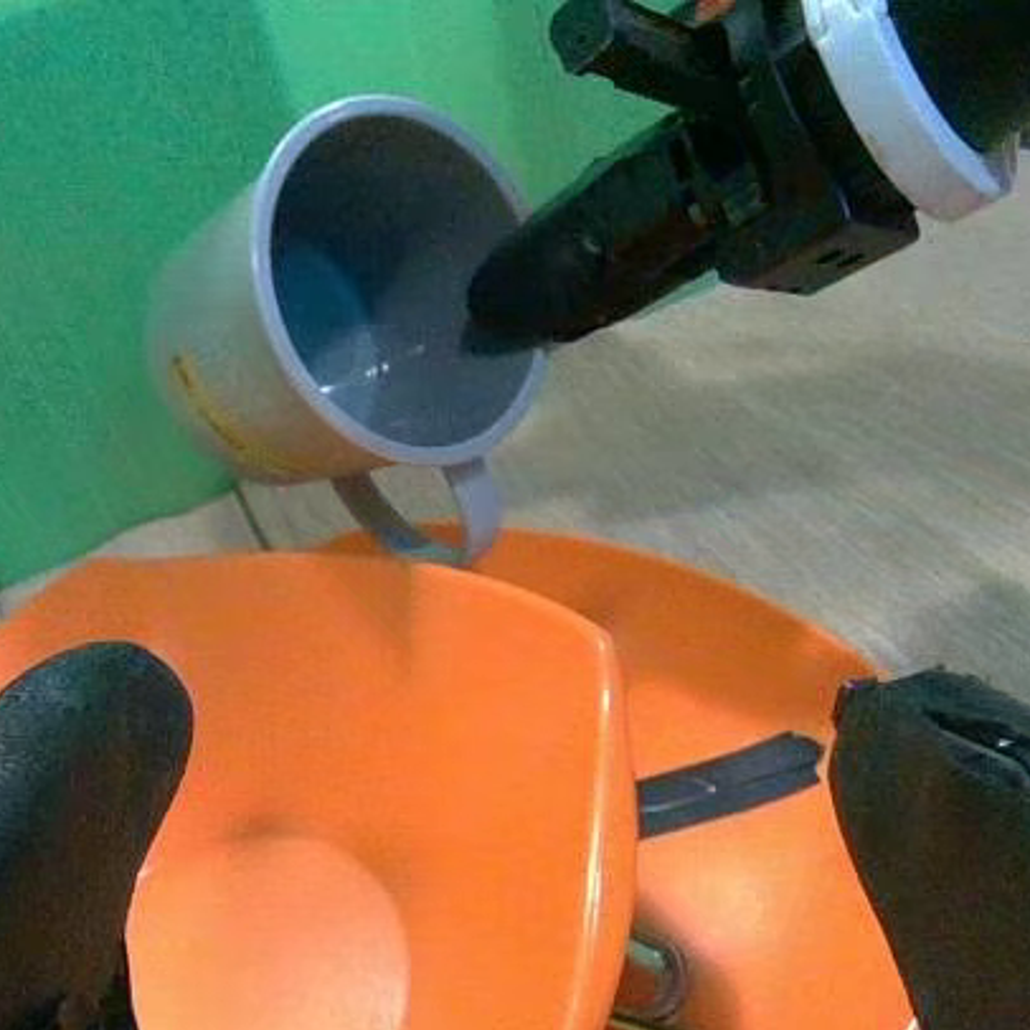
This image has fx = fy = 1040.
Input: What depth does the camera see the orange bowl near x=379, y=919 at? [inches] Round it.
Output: Approximately 9 in
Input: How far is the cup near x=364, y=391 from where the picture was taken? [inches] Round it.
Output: Approximately 11 in
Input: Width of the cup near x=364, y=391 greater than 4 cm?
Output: Yes
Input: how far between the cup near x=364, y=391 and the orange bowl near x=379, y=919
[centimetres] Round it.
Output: Approximately 14 cm
